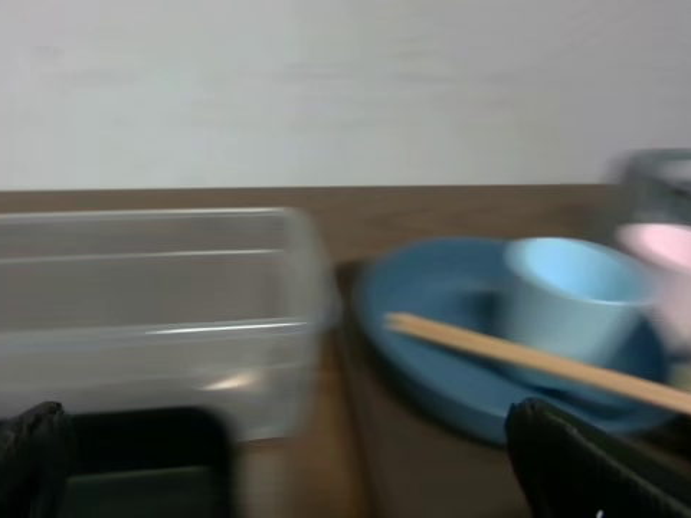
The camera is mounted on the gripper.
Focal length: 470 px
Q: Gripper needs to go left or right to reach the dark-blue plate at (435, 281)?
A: The answer is right.
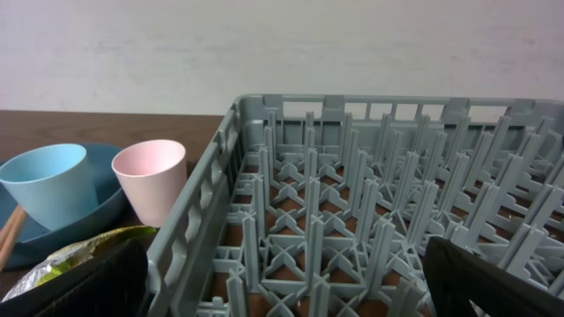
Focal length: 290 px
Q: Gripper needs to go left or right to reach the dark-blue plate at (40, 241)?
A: The answer is left.
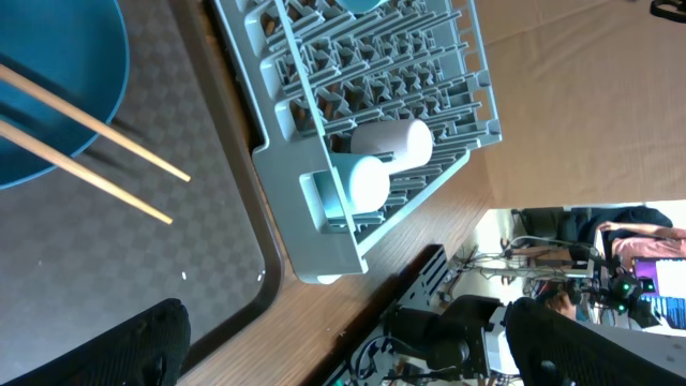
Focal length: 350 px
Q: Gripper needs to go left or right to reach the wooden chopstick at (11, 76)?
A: The answer is left.
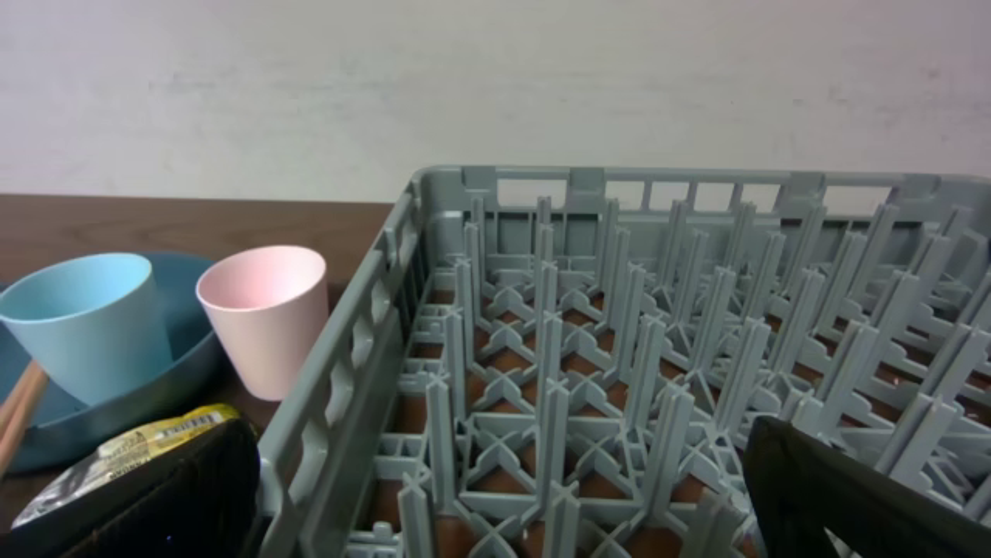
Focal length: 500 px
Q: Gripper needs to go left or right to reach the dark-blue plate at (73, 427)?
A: The answer is left.
